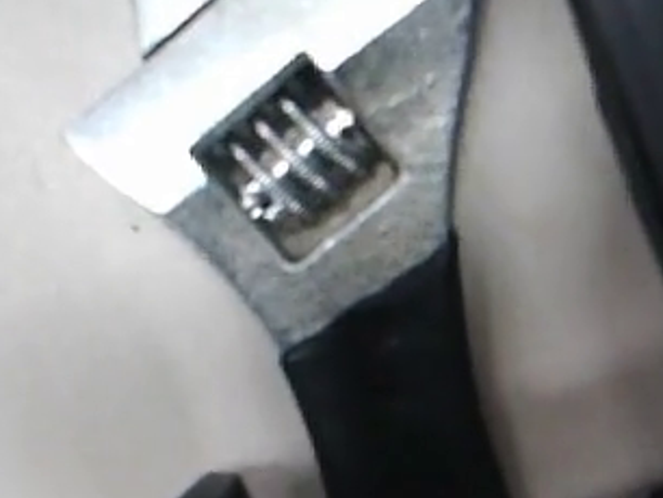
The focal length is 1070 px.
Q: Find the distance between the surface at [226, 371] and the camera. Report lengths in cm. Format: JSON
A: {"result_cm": 12.4}
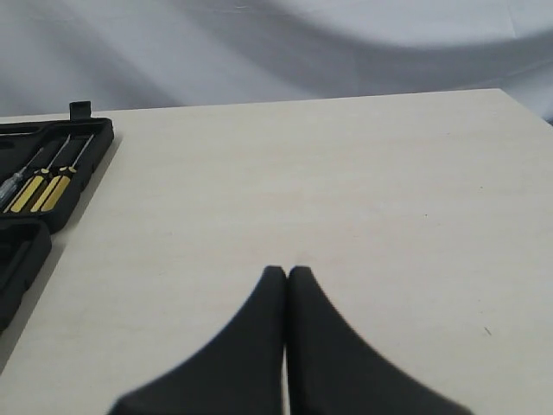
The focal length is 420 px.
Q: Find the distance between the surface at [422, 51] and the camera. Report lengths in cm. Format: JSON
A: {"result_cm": 85.9}
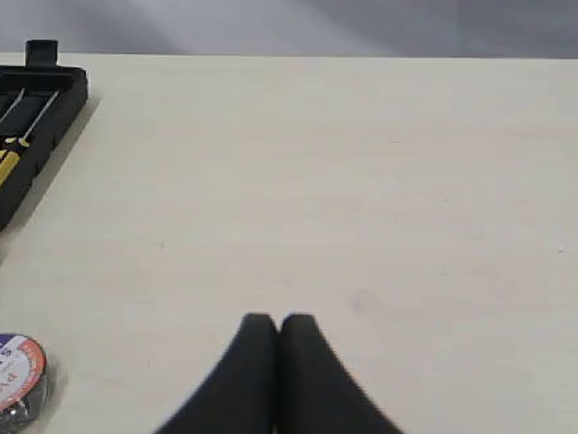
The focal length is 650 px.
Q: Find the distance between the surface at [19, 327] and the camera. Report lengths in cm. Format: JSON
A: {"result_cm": 36.1}
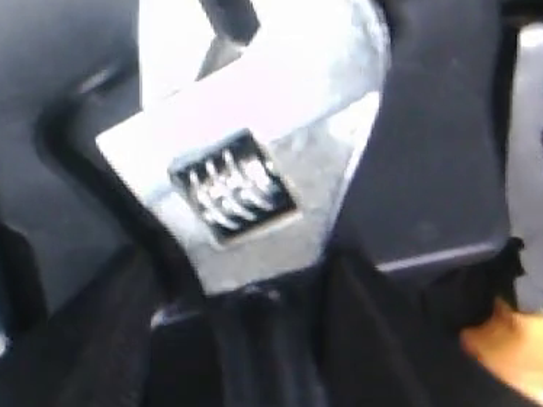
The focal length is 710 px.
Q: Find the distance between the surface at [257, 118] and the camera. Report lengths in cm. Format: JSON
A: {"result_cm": 11.9}
